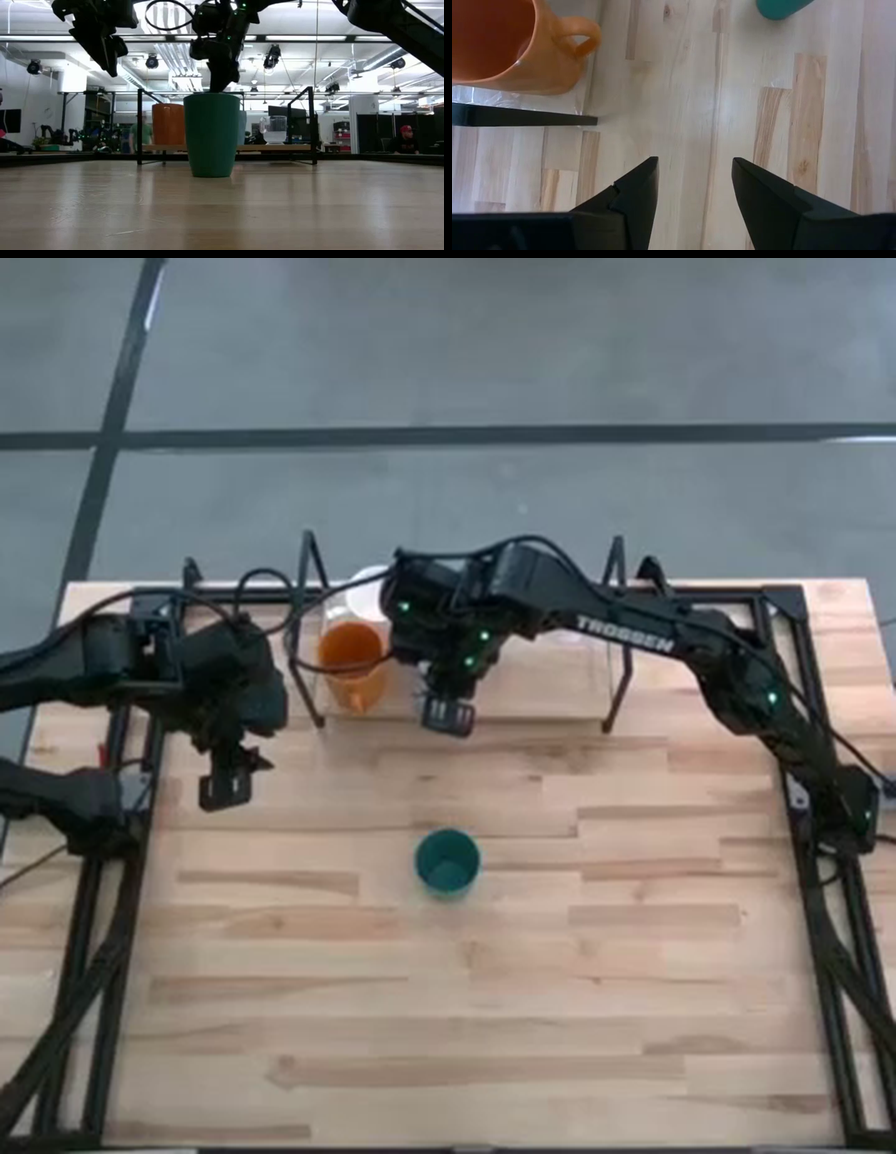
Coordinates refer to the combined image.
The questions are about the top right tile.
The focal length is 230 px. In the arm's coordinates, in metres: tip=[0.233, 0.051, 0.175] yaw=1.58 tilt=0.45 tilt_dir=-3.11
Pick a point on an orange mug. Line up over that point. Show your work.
Orange mug: pixel (508, 42)
Going straight down, the gripper lands at: (685, 155)
Offset right in the picture ≈ -0.175 m
Offset up in the picture ≈ 0.114 m
Picture right, in the arm's axes = (cos(yaw), sin(yaw)) = (cos(1.58), sin(1.58)) = (-0.009, 1.000)
Picture up, in the arm's axes = (-sin(yaw), cos(yaw)) = (-1.000, -0.009)
Move = offset right × picture right + offset up × picture up = -0.175 × (-0.009, 1.000) + 0.114 × (-1.000, -0.009) = (-0.112, -0.176) m
New position = tip + move = (0.233, 0.051) + (-0.112, -0.176) = (0.121, -0.125) m
Distance to move = √((-0.112)² + (-0.176)²) = 0.209 m
Lined up to begin with (within 0.02 m)? 0.209 ≥ 0.02, so no
